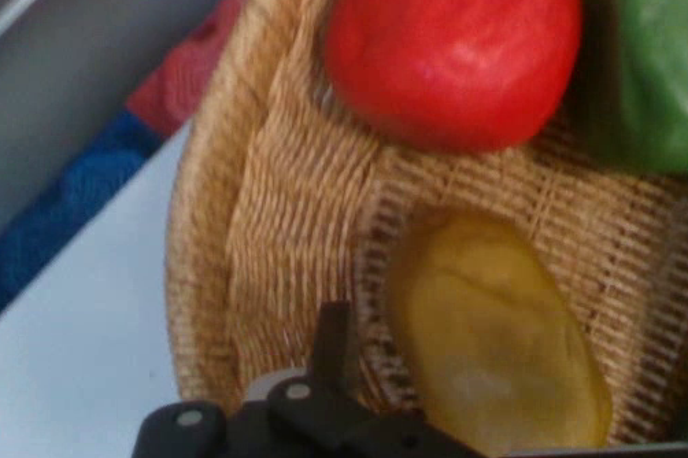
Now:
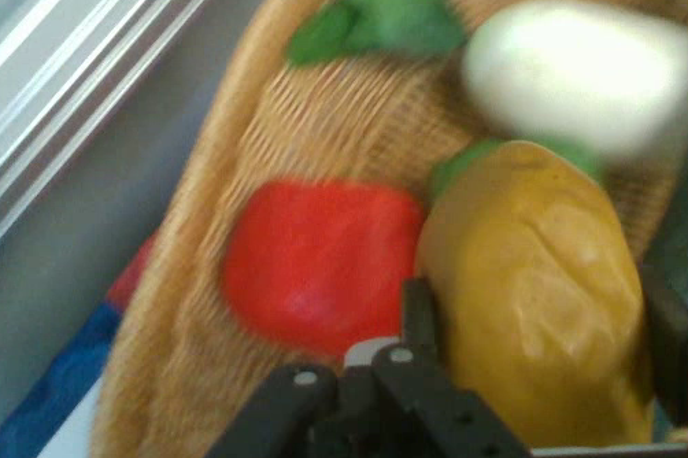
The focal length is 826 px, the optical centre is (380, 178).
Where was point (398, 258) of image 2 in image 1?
[550, 31]
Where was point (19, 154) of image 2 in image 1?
out of view
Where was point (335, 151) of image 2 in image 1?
out of view
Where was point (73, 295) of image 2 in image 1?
[87, 100]
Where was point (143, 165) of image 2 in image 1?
out of view
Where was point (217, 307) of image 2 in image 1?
[311, 81]
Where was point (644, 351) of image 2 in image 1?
out of view
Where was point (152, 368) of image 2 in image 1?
[243, 134]
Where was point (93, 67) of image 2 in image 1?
out of view
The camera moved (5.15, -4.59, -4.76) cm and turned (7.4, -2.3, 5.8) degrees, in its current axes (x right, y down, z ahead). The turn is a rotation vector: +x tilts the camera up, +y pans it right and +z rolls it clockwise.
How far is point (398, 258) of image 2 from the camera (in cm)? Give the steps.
Match in image 1: (550, 31)
Lens distortion: small
Without the rotation = (550, 31) rotated by (-7.4, 2.3, -5.8) degrees = (572, 120)
Shift in x = 572 − 398 = 174 px
Pixels from centre = 572 − 380 = 192 px
Depth = (focal length × move right − pixels from centre × move ahead) ÷ shift = (826 × 5.15 − 192 × (-4.76)) ÷ 174 = (4253.9 − (-913.92)) ÷ 174 = 5167.82 ÷ 174 = 29.7 cm
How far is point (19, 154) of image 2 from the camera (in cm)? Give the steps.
Match in image 1: out of view, so can't triangulate
Estimated depth ≈ 47.7 cm
